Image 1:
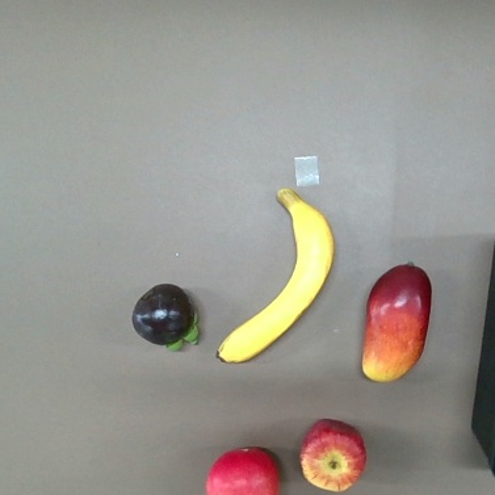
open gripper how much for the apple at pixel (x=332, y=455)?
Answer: 6.5cm.
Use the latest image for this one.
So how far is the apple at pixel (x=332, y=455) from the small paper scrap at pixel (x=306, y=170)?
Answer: 29.2cm.
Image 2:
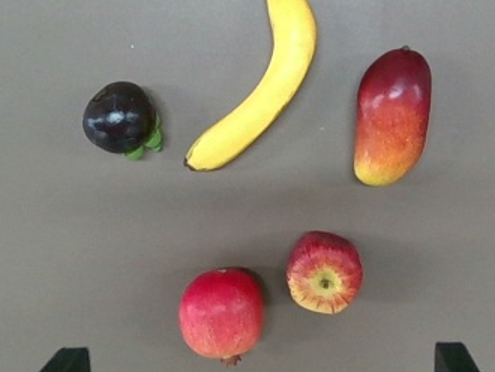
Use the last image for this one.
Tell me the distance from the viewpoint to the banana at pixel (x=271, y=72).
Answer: 50.4cm.
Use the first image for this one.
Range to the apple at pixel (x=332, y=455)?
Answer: 49.9cm.
